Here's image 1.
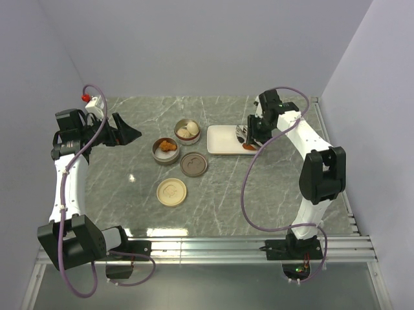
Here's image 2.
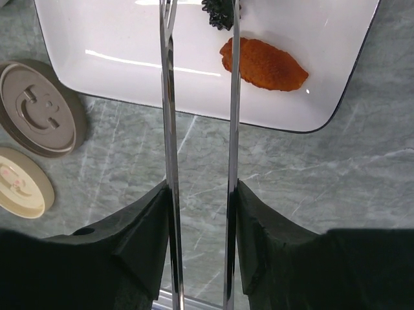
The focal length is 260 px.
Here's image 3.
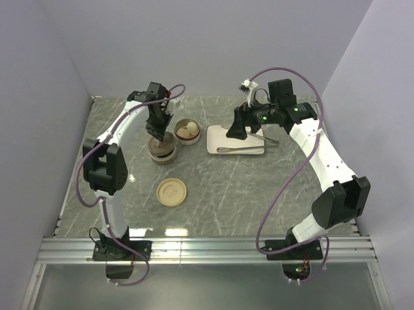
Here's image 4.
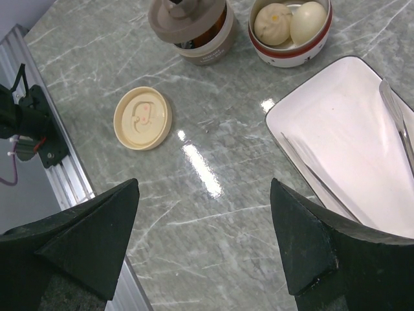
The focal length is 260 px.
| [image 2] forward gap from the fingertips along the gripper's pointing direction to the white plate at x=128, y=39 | 135 millimetres |
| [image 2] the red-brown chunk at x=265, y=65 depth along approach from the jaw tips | 89 millimetres |
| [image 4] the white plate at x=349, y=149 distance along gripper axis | 148 millimetres |
